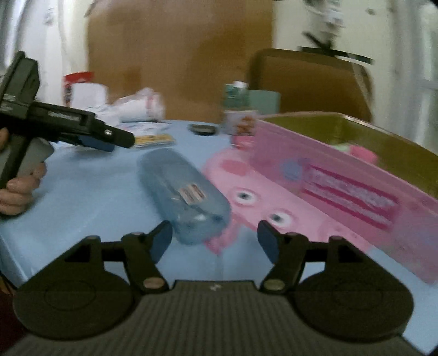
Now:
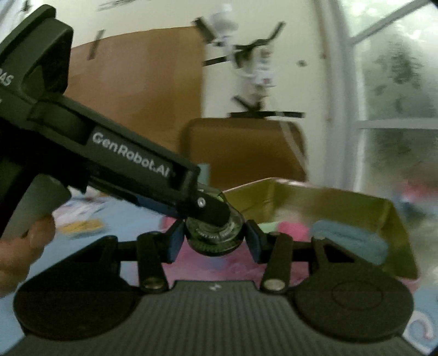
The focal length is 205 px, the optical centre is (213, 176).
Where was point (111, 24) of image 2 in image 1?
out of view
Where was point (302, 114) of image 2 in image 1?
[371, 61]
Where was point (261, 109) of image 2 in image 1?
[332, 47]
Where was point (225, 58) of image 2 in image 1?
out of view
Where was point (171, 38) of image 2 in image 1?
out of view
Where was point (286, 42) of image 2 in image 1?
out of view
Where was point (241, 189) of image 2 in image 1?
[313, 116]
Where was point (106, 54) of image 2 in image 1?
out of view
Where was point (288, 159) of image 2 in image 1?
[356, 101]
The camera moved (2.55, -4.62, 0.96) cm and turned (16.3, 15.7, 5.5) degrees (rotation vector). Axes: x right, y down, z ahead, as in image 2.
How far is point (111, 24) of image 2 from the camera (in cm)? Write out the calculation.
Same point in image 1: out of view, so can't triangulate
Depth by eye ≈ 52.7 cm
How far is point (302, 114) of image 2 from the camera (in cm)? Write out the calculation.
Same point in image 1: (371, 61)
Lens distortion: too large to triangulate
Depth by eye ≈ 57.3 cm
